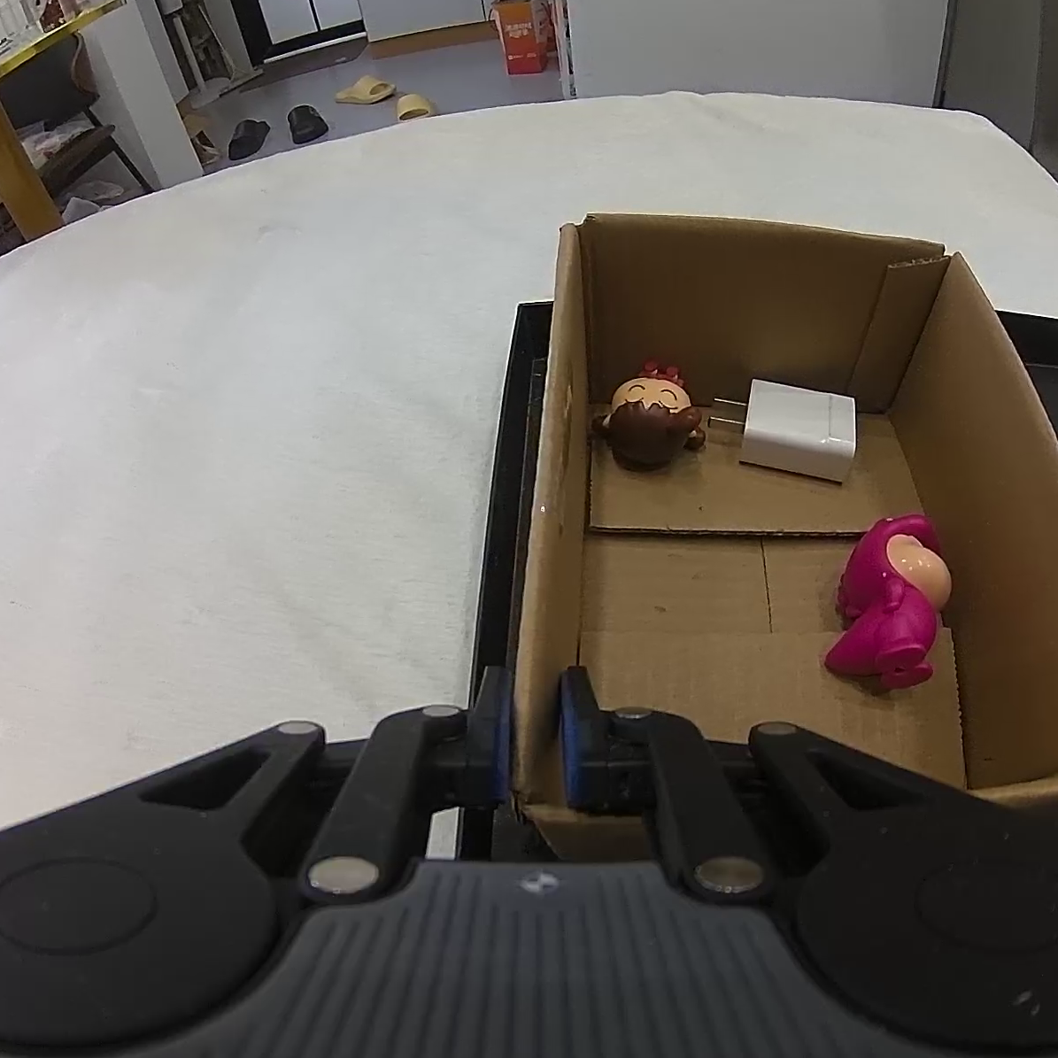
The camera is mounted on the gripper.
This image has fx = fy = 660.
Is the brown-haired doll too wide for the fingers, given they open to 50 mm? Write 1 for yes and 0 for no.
0

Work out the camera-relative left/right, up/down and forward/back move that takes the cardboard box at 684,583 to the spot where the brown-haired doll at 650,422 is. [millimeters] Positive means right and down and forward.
(-11, -59, 9)

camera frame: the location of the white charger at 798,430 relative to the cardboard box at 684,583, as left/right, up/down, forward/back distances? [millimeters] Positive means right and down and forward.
(48, -57, 5)

